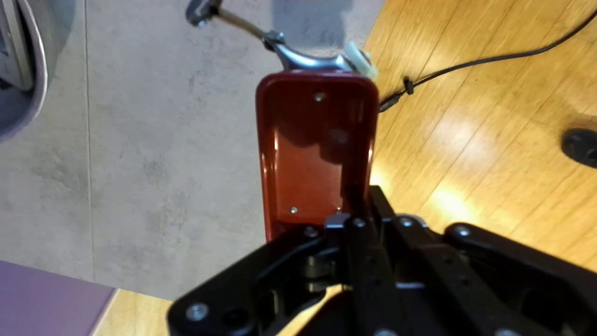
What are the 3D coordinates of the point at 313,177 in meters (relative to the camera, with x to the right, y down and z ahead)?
(0.007, 0.004, 0.175)

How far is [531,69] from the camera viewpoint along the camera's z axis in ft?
3.553

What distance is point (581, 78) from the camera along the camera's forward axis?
1.084 m

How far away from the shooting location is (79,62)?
311mm

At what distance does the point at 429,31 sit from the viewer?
1.039 meters

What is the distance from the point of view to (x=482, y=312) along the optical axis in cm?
7.5

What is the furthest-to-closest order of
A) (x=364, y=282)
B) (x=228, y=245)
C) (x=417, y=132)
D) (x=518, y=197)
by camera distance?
(x=518, y=197), (x=417, y=132), (x=228, y=245), (x=364, y=282)

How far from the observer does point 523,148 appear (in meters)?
1.241

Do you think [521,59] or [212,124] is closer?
[212,124]

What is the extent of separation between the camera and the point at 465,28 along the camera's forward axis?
102.5cm

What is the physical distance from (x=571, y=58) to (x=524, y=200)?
573 mm

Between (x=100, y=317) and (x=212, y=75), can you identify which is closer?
(x=212, y=75)

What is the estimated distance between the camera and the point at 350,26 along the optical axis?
0.279 meters

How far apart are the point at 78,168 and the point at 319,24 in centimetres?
30.7

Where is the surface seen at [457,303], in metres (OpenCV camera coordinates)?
(0.037, 0.031, 0.080)

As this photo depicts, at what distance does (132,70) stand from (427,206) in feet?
4.369

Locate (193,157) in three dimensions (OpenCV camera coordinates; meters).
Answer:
(-0.114, -0.012, 0.367)

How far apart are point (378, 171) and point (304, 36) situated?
3.645ft

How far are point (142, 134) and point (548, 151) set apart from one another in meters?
1.385

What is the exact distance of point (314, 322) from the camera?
8.5 cm

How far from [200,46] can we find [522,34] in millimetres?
1082

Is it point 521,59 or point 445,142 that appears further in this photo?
point 445,142

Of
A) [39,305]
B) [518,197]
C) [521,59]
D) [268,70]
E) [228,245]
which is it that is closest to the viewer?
[268,70]
